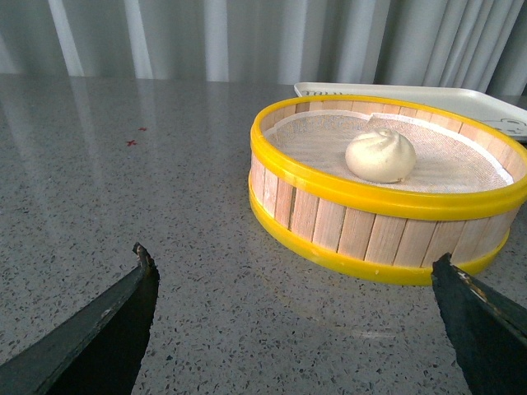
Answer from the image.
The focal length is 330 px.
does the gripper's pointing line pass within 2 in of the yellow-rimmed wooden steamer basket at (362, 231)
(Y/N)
N
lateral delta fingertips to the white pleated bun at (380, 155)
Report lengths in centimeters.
8.4 right
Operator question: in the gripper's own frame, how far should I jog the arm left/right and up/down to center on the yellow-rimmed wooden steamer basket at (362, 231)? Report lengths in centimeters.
5.1 right and 4.9 down
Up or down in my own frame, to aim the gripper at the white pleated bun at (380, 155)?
down
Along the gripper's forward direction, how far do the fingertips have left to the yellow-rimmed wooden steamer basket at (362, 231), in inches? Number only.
3.4
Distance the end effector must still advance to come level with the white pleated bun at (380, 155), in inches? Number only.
6.5
